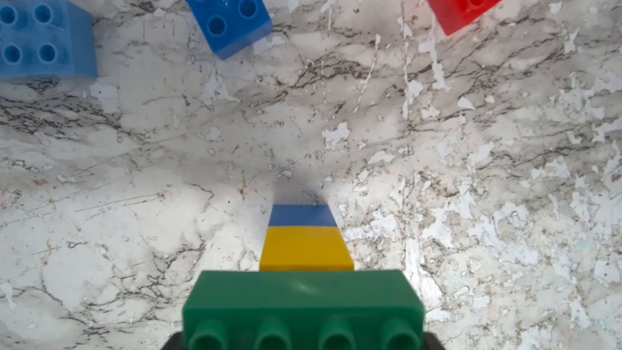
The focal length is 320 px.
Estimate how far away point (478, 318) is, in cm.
19.2
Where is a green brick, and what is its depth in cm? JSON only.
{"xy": [305, 343], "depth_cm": 8.2}
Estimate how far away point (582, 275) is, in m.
0.189
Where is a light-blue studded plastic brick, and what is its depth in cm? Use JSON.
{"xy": [0, 39], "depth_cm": 15.3}
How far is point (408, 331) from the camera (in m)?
0.076
